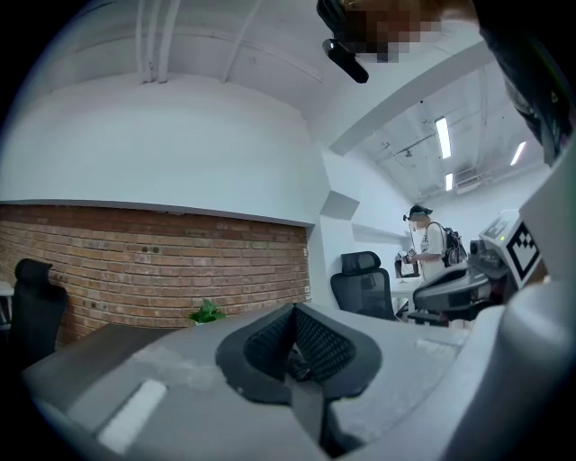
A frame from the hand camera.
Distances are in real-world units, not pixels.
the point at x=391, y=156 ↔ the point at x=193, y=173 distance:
3.533 m
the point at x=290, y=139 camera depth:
1.183 m
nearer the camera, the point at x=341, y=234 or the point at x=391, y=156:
The point at x=341, y=234
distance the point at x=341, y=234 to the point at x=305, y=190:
0.475 m
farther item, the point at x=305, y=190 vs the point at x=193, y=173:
The point at x=305, y=190
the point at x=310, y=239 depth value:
1.081 m
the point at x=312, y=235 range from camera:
1.062 m
